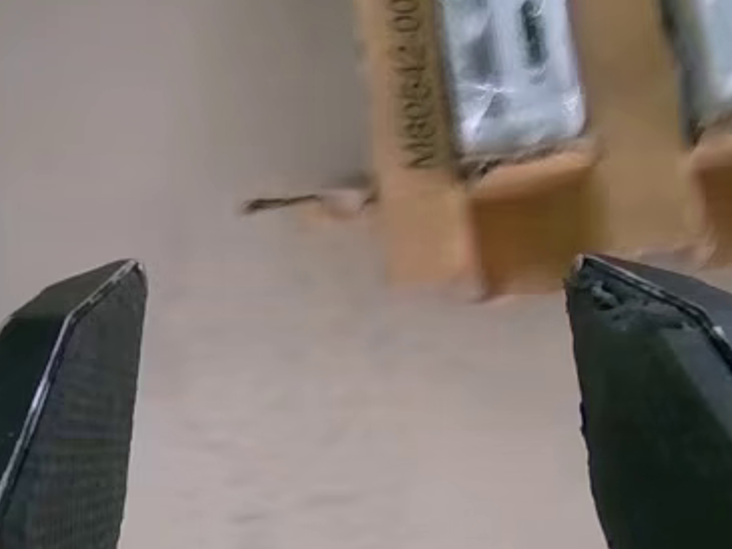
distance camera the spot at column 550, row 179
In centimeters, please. 16.0 cm
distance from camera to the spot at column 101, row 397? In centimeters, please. 7.9 cm
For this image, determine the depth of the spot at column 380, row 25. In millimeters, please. 170 mm
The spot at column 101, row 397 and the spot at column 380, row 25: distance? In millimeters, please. 117 mm
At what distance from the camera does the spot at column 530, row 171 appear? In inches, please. 6.2 in
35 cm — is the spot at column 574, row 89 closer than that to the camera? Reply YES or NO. YES
